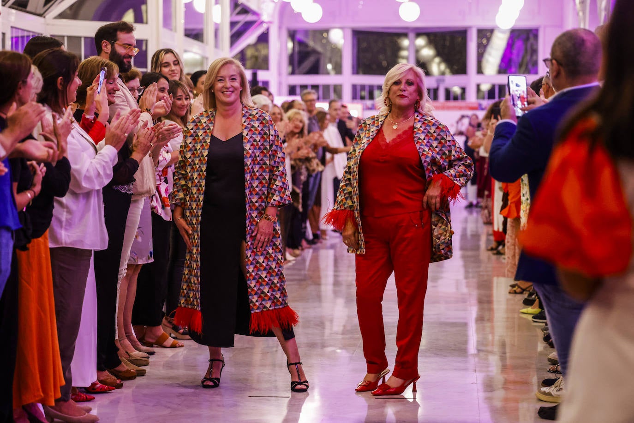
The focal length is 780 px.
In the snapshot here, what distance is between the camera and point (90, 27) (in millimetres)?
9055

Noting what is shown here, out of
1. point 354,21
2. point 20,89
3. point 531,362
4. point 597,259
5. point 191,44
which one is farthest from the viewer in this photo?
point 354,21

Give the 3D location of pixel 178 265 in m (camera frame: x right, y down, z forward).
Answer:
(-0.96, 0.38, 5.45)

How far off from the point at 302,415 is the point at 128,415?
0.78 metres

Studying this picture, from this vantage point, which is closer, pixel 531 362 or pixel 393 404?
pixel 393 404

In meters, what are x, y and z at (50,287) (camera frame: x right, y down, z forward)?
(-1.07, 0.30, 3.15)

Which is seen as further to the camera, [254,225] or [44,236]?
[254,225]

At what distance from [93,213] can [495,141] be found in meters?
1.74

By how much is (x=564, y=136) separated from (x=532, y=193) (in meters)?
1.30

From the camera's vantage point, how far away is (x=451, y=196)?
3.85 m

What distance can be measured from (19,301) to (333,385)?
1.67 metres

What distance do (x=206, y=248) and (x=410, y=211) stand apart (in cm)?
105

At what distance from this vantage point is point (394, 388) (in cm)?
386

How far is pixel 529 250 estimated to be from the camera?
1603mm

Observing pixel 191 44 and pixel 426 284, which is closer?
pixel 426 284

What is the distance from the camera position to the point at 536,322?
5.59m

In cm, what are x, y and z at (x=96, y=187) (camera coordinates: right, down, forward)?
(-95, -10, 335)

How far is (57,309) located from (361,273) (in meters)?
1.49

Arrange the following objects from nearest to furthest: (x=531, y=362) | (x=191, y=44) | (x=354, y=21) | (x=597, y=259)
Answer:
(x=597, y=259), (x=531, y=362), (x=191, y=44), (x=354, y=21)

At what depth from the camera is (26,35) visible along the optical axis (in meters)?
8.12

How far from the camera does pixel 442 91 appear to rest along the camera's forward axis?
79.1 feet

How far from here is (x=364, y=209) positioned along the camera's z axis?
13.1ft

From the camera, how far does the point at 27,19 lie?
816 centimetres
